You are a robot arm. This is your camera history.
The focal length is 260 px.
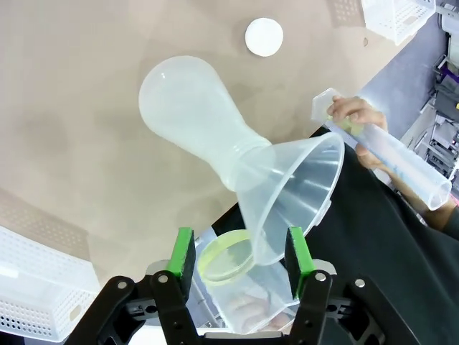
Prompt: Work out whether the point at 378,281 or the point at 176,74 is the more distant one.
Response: The point at 378,281, by depth.

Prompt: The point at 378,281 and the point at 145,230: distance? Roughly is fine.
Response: About 0.40m.

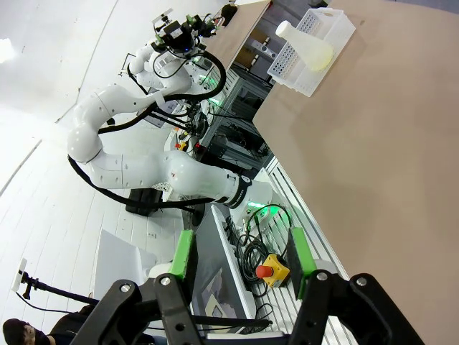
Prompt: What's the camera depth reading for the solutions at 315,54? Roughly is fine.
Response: Approximately 0.64m.

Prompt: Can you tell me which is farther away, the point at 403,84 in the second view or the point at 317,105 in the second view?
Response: The point at 317,105 in the second view is the more distant one.

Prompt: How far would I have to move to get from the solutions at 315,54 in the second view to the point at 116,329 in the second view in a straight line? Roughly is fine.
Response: Looks like 0.74m.

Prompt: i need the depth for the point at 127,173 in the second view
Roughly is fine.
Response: Maybe 0.72m.

